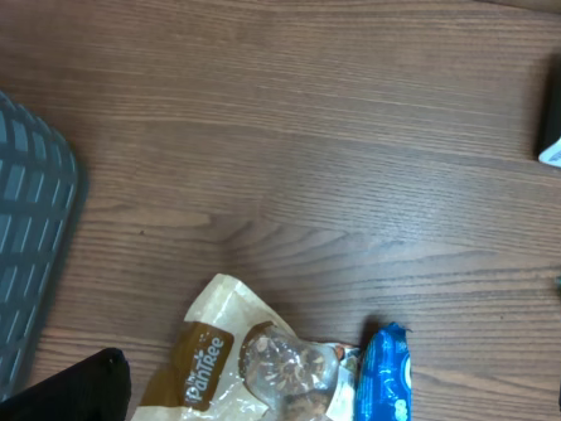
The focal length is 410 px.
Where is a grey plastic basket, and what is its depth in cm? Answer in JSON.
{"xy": [8, 174], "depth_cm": 27.0}
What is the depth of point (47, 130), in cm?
32.5
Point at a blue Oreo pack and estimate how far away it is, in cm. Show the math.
Location: (383, 388)
Opposite edges: (357, 388), (410, 389)
Span in the image = √((410 − 357)² + (389 − 388)²) = 53 px
True span ≈ 4.6 cm
Distance from the camera = focal length × true span ÷ span in the image = 410 × 4.6 ÷ 53 = 35.6 cm
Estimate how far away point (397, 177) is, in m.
0.41
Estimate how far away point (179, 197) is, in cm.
39.3
